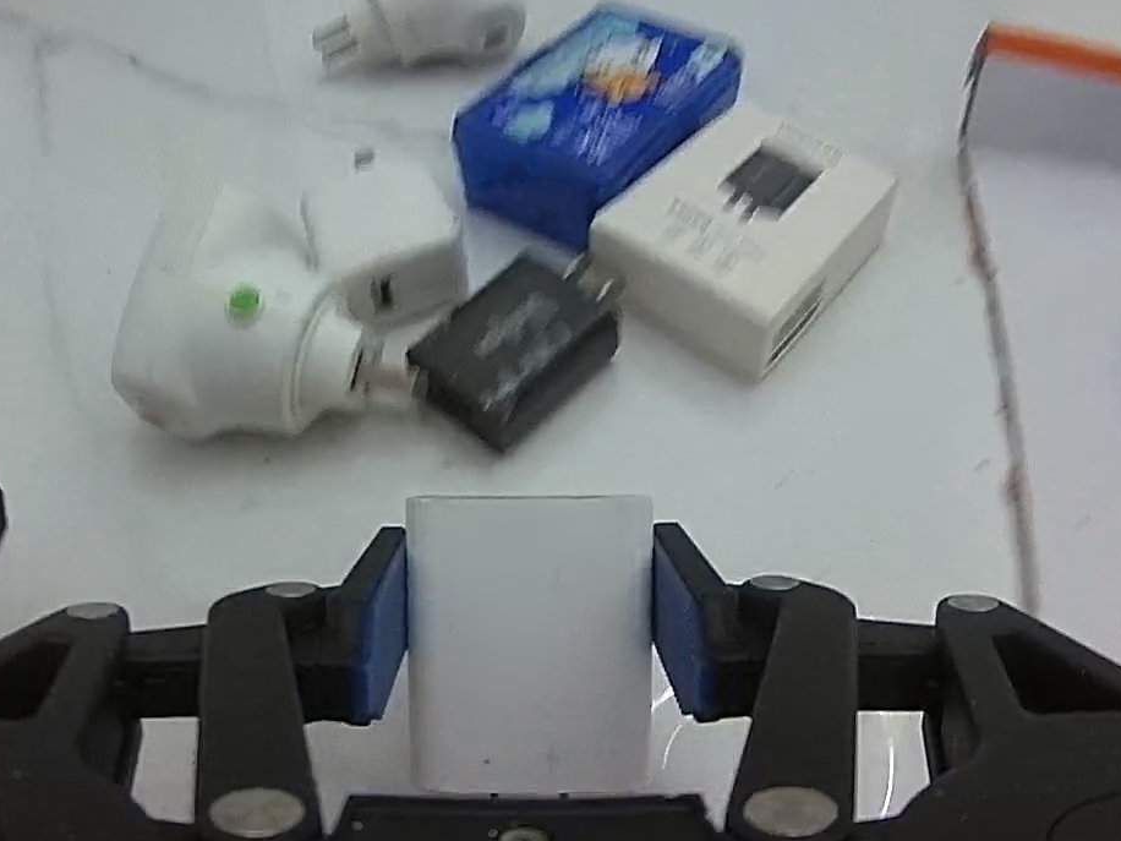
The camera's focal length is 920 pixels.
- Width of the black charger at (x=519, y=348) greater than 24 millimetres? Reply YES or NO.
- YES
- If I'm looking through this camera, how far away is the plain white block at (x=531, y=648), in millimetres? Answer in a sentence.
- Measured from the camera, the plain white block at (x=531, y=648) is 122 millimetres away.
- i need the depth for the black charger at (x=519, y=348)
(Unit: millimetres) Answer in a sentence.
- The distance from the camera to the black charger at (x=519, y=348) is 228 millimetres.
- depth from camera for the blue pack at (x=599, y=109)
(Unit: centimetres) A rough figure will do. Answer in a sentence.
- In this image, the depth of the blue pack at (x=599, y=109) is roughly 27 centimetres.
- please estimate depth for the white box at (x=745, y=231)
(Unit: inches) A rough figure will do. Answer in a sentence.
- Seen from the camera, the white box at (x=745, y=231) lies at a depth of 9 inches.
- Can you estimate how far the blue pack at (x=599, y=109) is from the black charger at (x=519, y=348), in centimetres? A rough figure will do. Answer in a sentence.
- The direct distance between the black charger at (x=519, y=348) and the blue pack at (x=599, y=109) works out to 9 centimetres.
